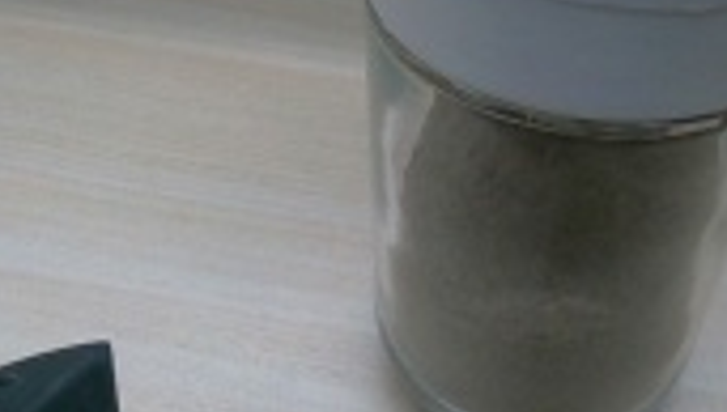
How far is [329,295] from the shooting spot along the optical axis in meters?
0.19

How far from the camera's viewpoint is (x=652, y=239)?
11.9 cm

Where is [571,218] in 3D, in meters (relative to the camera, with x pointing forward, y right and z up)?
(0.116, 0.027, -0.002)

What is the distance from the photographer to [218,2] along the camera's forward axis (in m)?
0.27

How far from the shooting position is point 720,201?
0.12 meters

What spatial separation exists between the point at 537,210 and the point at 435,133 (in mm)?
16

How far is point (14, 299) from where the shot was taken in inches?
7.57

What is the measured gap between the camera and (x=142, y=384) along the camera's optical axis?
176 millimetres

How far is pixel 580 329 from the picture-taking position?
0.429 ft

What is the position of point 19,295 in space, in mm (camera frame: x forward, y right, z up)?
(193, -68, -18)

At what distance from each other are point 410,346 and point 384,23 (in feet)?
0.19

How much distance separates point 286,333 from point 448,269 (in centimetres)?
6.1

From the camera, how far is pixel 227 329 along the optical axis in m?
0.18

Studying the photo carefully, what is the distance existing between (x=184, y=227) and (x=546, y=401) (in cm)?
9.6

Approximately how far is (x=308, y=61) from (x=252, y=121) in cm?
2.7

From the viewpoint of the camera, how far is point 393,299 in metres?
0.15

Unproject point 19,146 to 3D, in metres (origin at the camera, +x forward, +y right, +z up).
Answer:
(0.226, -0.078, 0.013)
